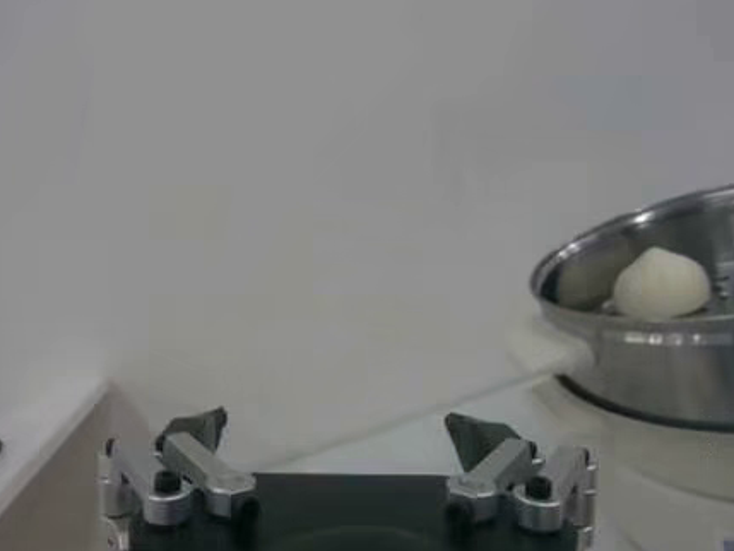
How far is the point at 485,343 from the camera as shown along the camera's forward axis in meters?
0.760

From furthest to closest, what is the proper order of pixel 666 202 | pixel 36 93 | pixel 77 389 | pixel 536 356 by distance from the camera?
pixel 77 389 > pixel 36 93 > pixel 666 202 > pixel 536 356

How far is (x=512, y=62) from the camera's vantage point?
692 mm

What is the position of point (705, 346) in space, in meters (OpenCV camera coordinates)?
(0.194, 0.041, 0.340)

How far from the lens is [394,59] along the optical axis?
26.72 inches

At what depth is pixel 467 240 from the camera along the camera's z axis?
73.0 cm

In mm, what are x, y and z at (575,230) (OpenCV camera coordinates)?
(263, -57, 742)

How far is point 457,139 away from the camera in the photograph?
704mm

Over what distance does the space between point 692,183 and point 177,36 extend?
65.9cm

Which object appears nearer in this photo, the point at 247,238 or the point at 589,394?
the point at 589,394

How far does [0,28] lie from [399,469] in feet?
2.319

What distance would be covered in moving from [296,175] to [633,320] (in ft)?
1.457

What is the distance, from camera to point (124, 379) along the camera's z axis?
2.393 feet

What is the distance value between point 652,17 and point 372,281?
0.455 m

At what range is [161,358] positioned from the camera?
2.389 ft

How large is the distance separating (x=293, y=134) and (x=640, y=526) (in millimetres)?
529

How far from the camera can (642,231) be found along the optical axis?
1.798ft

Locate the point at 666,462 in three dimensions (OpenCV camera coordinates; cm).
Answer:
(20.1, 12.7, 39.6)

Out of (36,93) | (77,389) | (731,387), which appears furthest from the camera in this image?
(77,389)

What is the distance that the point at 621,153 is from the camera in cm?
72.5

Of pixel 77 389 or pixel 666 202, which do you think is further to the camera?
pixel 77 389

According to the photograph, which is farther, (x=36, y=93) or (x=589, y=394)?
(x=36, y=93)

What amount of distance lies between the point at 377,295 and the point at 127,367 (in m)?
0.347
